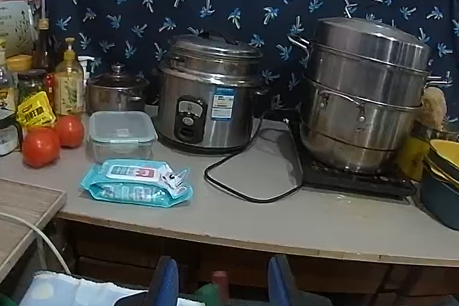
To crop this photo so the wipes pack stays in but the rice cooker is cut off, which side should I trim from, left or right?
Right
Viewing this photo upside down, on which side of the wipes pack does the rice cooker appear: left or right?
Left
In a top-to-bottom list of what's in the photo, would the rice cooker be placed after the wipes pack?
No
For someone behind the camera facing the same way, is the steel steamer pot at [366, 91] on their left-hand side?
No
